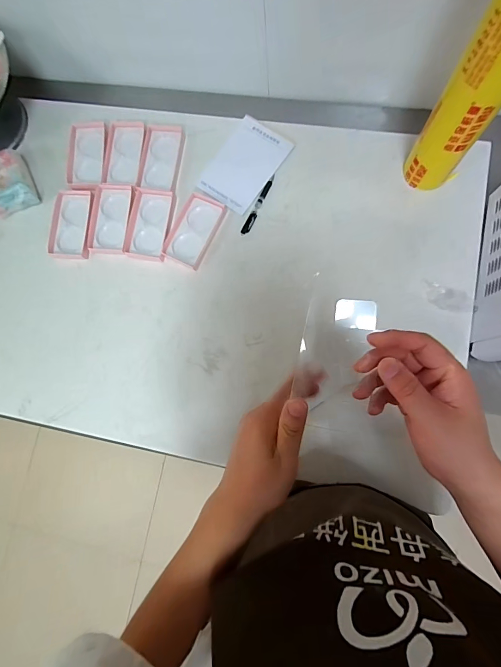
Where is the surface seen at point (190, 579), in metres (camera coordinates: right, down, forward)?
(-0.053, 0.218, 0.296)

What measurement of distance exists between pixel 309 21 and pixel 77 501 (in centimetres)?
224.6

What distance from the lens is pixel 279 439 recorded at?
305 millimetres

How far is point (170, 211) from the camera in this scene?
2.338ft

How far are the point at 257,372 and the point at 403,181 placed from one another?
0.476 metres

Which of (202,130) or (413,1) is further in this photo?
(202,130)

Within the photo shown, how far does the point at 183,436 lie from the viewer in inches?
25.37

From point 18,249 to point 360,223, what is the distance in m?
0.734

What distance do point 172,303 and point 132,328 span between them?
104 mm

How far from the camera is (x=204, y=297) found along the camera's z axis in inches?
27.03

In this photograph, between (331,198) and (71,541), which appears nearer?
(331,198)

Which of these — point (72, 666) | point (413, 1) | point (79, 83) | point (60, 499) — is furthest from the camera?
point (60, 499)

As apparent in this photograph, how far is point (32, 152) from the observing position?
79.4 cm

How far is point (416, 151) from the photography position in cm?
62.9

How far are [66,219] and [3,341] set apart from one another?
0.994ft

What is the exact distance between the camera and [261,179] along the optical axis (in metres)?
0.718

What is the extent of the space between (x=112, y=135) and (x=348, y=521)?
33.51 inches

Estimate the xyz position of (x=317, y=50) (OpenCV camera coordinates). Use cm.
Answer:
(12.9, -54.5, 66.6)

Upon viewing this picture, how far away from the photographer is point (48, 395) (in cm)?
73.6

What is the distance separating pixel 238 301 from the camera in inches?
27.05

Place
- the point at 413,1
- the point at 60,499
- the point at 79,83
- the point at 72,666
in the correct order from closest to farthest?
the point at 72,666 → the point at 413,1 → the point at 79,83 → the point at 60,499

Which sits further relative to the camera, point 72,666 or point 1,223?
point 1,223

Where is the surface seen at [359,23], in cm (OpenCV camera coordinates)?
(19.2, -54.5, 60.7)
